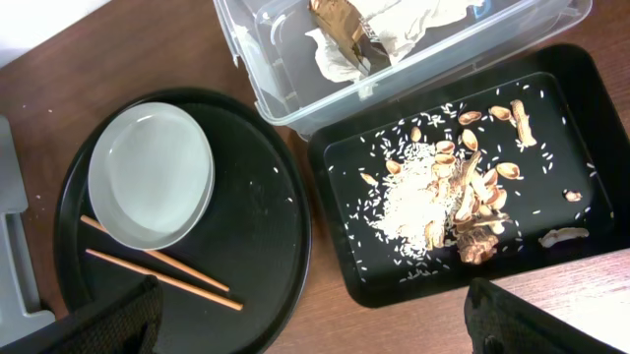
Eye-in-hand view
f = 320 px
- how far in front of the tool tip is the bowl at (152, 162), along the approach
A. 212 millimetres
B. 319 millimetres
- B
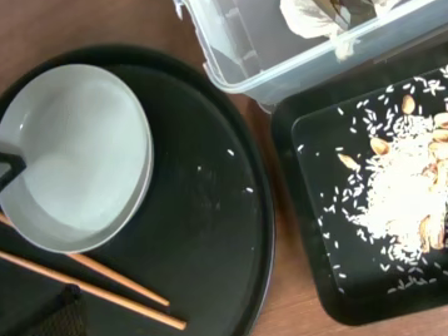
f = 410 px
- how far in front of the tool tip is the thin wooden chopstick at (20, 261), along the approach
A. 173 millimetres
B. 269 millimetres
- B
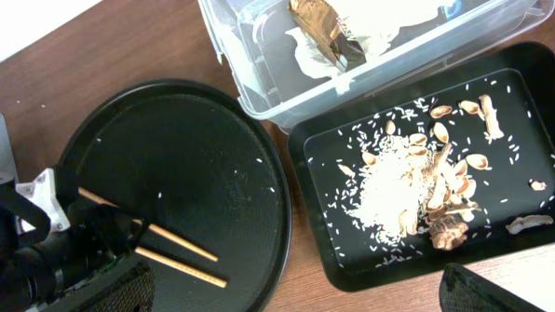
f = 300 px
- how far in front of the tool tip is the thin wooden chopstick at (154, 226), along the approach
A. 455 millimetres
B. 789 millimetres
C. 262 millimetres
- C
